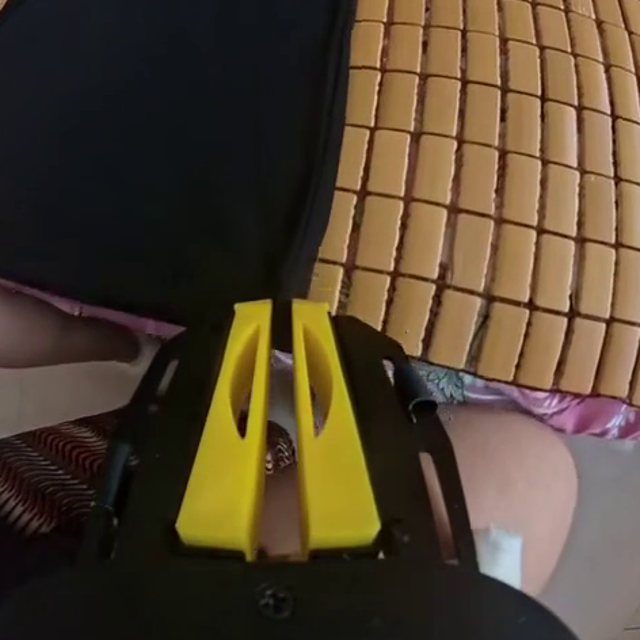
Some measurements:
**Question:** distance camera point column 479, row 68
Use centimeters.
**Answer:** 18.5 cm

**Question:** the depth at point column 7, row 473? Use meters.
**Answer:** 0.318 m

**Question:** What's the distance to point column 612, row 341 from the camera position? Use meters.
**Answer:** 0.172 m

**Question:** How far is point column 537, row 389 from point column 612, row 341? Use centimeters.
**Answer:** 5.0 cm

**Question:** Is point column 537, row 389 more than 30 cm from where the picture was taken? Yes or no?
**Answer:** no

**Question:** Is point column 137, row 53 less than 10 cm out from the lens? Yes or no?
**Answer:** no

